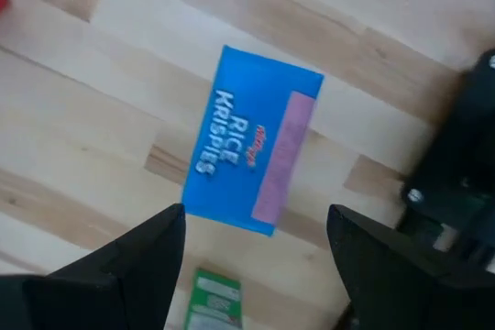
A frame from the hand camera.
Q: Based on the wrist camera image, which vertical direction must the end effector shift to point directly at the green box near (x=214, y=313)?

down

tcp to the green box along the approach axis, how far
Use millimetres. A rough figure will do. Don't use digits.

seventy-three millimetres

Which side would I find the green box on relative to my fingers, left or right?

left

